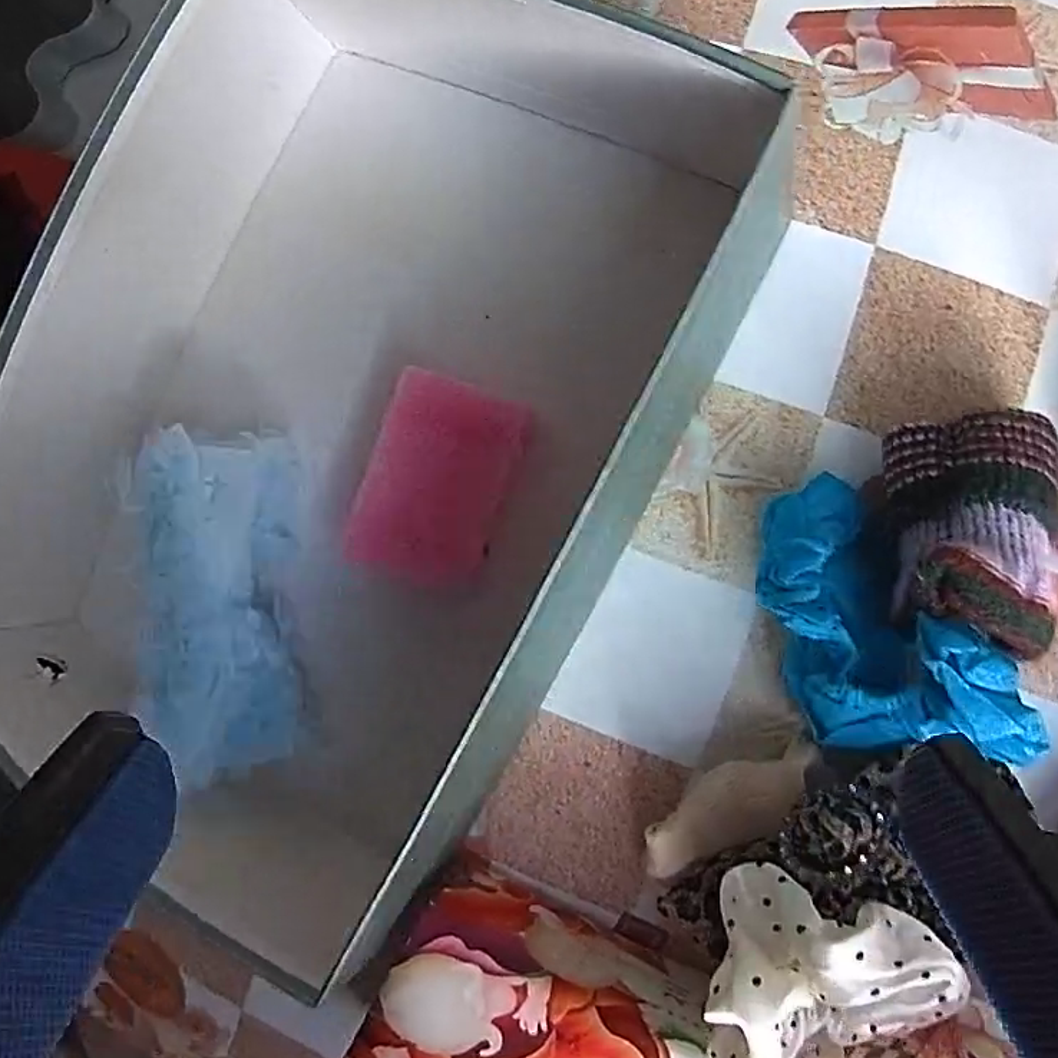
### With the wrist camera held in place, toward which side should the white box at pixel (363, 162) be moved to centre it horizontally in the image?
Right

### The location of the white box at pixel (363, 162): how do I move the pink sponge at pixel (450, 446) there, using the camera's left/right, up/down and forward/back? (Unit: centimetres)
Left 4.0 centimeters, up 11.5 centimeters, forward 3.6 centimeters

### if the fingers only open to 10 centimeters, is the pink sponge too wide for them? Write 1 for yes and 0 for no.
0

